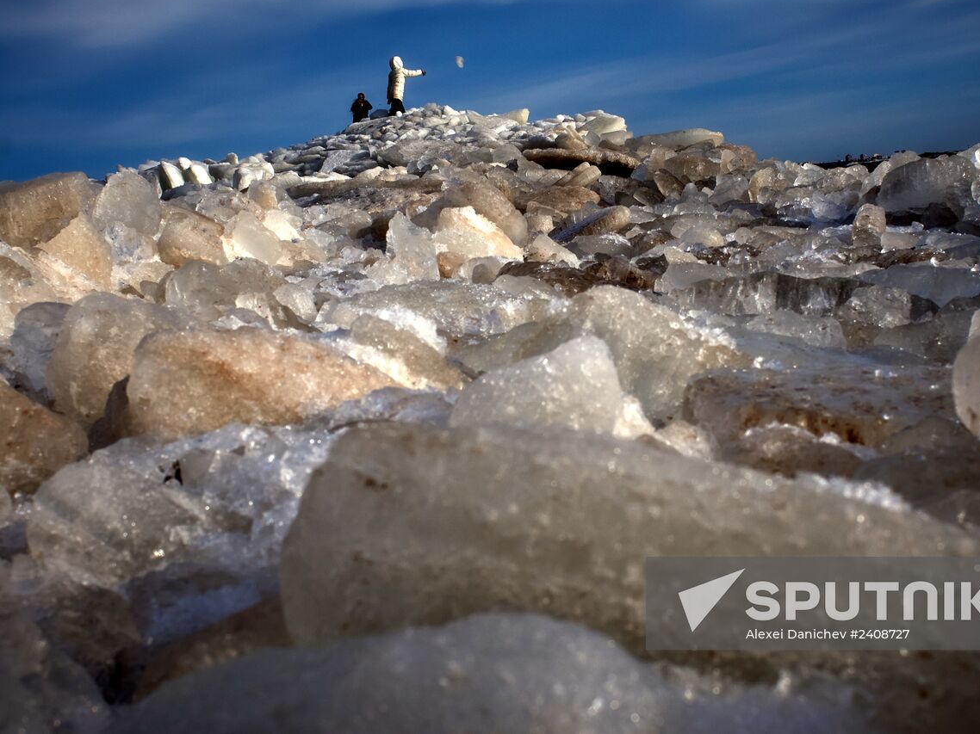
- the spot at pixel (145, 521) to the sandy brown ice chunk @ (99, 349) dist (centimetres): 39
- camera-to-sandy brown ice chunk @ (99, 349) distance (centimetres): 123
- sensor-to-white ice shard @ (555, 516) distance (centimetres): 72
